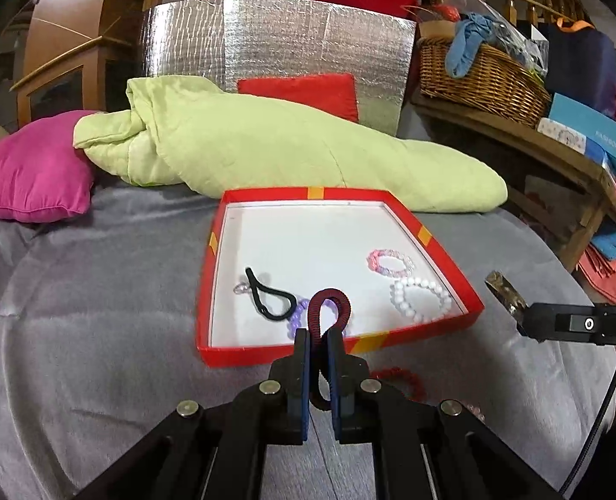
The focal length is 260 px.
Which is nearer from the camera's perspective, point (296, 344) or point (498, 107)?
point (296, 344)

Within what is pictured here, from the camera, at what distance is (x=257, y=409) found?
67 mm

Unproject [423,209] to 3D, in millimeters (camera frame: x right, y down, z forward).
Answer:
(209, -76, 443)

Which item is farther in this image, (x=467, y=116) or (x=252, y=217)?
(x=467, y=116)

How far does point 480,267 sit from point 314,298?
31.6cm

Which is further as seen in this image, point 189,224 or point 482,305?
point 189,224

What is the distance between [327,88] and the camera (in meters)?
0.793

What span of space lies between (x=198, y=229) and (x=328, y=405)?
1.029ft

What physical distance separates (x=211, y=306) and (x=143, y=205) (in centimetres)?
28.7

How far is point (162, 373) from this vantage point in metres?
0.173

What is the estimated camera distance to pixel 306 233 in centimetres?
34.2

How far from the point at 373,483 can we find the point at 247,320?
0.567ft

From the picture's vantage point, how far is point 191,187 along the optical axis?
0.365m

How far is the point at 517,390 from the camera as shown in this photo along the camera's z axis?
0.543 ft

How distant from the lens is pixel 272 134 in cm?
35.5

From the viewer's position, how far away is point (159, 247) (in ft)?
1.023

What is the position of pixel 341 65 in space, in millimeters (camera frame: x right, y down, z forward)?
(118, -688, 796)
